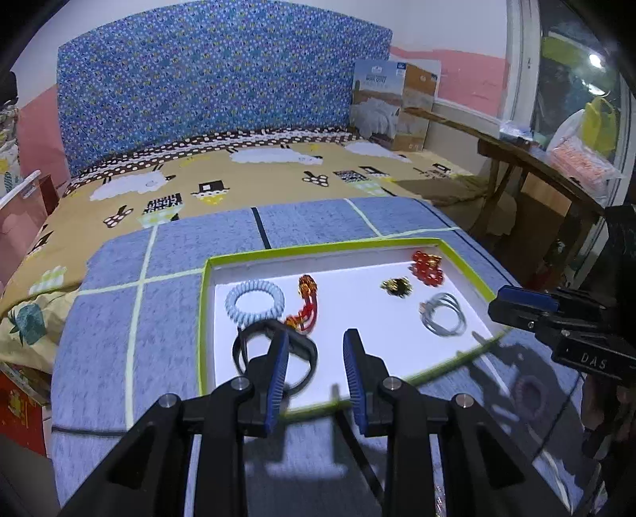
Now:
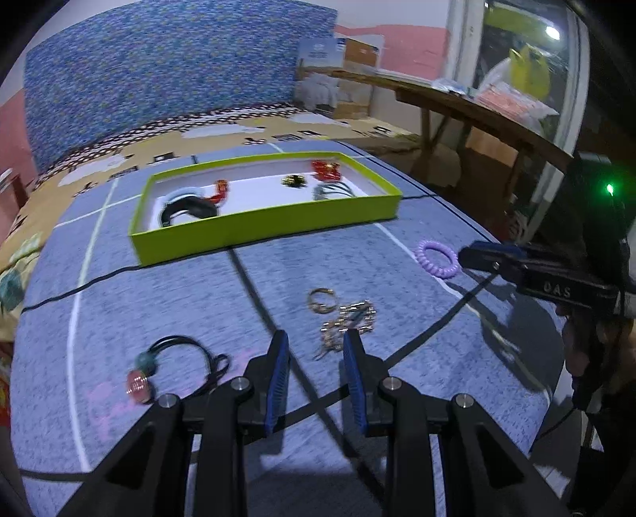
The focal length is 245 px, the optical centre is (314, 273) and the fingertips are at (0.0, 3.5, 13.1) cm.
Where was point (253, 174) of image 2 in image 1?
[342, 265]
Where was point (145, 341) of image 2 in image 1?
out of view
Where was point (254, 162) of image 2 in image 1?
[345, 251]
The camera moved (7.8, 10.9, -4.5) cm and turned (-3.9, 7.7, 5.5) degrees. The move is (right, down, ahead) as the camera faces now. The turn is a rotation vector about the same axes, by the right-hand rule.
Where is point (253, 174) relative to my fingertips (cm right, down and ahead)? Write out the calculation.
Match in image 1: (342, 265)
Lens distortion: too large to triangulate
Depth ≈ 31.3 cm
Right of the camera ≈ -8.5 cm
Down from the camera ≈ -13.7 cm
Offset = (right, down, depth) − fingertips = (-8.5, -13.7, 31.3) − (0.0, 3.5, 13.1) = (-8.5, -17.2, 18.2) cm
Would closing now pinch that exact spot? no
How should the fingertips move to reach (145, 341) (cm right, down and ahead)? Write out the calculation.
Match in image 1: out of view, so can't triangulate
Depth ≈ 13.1 cm
Right of the camera ≈ -11.3 cm
Down from the camera ≈ 4.6 cm
Offset = (right, down, depth) − fingertips = (-11.3, 4.6, 13.1) − (0.0, 3.5, 13.1) = (-11.3, 1.1, 0.0) cm
Would closing now pinch that exact spot? no
